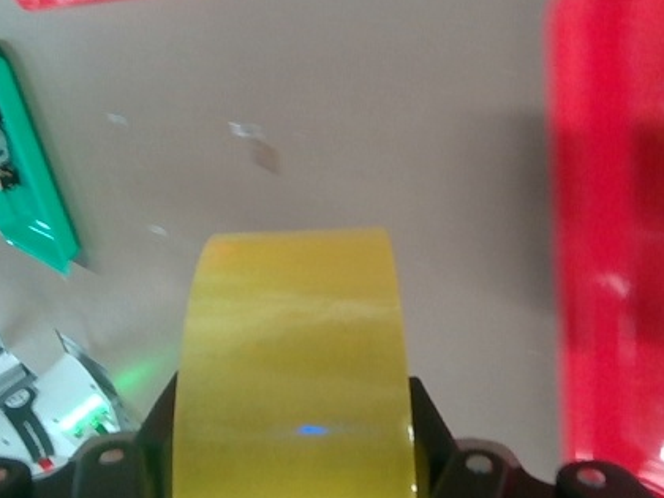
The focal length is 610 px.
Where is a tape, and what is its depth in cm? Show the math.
Position in the image: (294, 460)
Endpoints: (177, 395), (408, 395)
Span in the image = 408 - 177 = 231 px
Actual span: about 4.8 cm
Depth = focal length * actual span / span in the image = 610 * 4.8 / 231 = 12.7 cm
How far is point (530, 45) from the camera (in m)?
0.291
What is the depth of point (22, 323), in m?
1.345
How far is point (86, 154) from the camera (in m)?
0.705
